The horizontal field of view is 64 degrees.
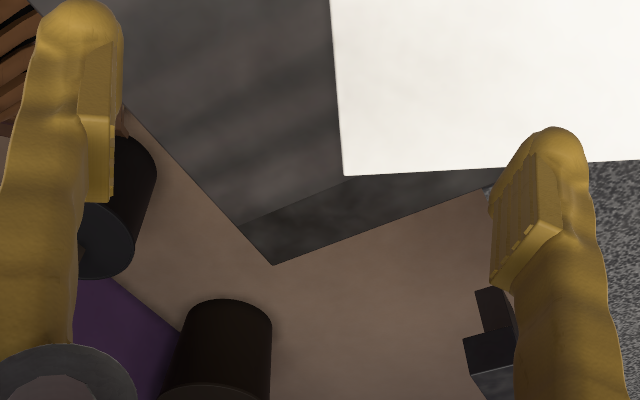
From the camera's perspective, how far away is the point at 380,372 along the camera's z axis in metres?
1.836

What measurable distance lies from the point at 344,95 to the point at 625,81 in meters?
0.119

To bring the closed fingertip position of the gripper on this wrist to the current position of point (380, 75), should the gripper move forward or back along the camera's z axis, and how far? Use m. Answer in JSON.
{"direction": "forward", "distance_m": 0.085}

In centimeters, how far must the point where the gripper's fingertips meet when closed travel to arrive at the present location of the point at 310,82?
9.6

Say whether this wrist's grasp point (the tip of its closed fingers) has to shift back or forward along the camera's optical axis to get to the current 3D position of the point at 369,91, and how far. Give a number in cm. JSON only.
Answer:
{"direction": "forward", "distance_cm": 9.0}

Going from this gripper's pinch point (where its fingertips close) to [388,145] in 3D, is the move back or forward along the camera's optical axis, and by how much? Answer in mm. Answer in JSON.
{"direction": "forward", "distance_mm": 108}

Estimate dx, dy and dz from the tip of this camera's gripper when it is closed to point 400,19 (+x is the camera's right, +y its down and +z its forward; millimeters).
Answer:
(30, -49, 69)

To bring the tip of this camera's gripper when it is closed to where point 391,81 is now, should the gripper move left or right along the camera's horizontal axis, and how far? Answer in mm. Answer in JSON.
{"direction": "right", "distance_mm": 29}

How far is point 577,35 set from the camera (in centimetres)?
20.5

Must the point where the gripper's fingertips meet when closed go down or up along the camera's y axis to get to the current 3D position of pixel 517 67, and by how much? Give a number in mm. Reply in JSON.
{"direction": "up", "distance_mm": 33}

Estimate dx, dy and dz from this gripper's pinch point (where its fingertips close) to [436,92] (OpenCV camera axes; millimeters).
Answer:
(49, -24, 89)

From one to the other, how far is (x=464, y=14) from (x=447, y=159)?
7.0cm

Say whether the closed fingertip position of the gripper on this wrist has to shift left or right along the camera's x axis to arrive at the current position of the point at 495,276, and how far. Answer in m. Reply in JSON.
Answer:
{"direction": "right", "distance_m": 0.038}

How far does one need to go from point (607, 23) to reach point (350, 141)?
11.4 centimetres

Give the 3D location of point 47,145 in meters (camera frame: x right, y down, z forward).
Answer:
(-0.045, -0.009, 0.084)

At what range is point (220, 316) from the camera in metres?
1.524

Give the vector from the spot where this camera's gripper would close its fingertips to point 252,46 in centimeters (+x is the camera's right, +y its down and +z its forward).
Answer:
(-3.0, -4.2, 8.1)

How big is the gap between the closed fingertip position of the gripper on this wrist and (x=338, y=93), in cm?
9.4

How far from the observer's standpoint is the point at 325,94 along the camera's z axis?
229 mm

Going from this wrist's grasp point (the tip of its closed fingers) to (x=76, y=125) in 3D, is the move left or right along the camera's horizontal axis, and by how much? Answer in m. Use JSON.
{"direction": "left", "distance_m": 0.044}
